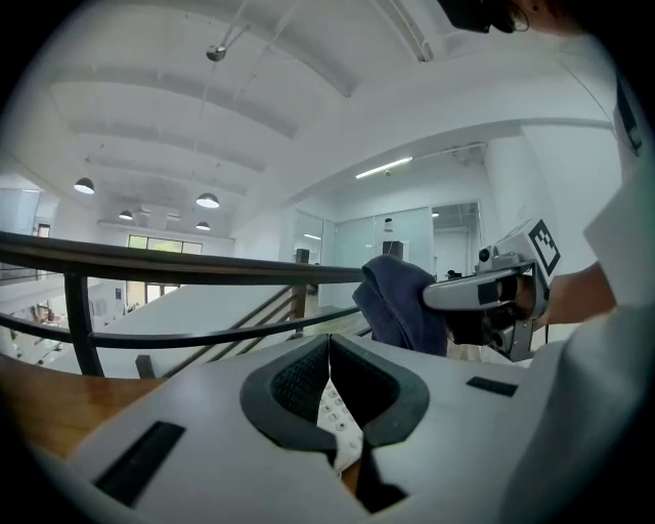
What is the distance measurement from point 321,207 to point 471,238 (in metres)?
4.72

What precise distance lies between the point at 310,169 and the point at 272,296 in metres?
2.35

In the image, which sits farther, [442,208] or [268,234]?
[268,234]

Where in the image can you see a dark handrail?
[155,267]

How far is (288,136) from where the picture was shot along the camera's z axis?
3276mm

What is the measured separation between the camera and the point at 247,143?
3284mm

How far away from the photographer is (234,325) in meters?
1.77

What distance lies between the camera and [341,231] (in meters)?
5.13

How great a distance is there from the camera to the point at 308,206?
4.47 m

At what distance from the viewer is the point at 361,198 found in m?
4.57

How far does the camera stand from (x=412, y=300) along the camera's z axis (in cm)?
14.5

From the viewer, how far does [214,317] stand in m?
1.68

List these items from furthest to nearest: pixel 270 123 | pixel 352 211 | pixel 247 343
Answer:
pixel 352 211 → pixel 270 123 → pixel 247 343

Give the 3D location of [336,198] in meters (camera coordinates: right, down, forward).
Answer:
(0.211, -2.267, 5.207)

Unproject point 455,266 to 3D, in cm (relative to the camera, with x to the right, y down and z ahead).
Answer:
(382.8, 13.8, 394.8)

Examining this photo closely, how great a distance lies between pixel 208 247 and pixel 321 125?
270.89 inches

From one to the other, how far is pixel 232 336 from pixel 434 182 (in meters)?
4.68

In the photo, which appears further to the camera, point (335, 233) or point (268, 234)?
point (335, 233)
